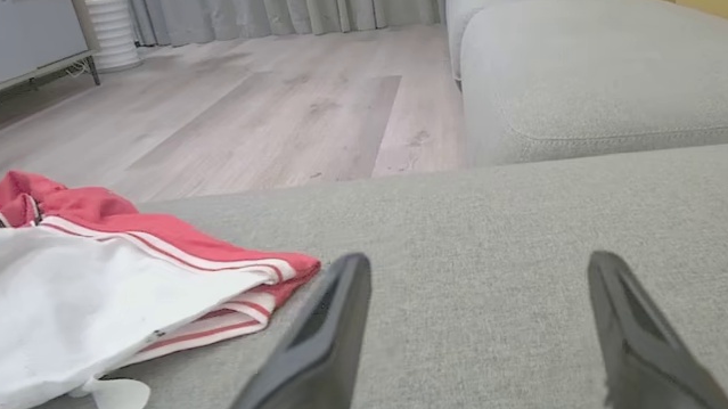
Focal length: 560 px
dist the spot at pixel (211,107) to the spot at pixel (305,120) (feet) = 1.6
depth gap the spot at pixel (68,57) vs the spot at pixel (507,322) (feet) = 8.1
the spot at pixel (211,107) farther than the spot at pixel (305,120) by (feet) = 1.0
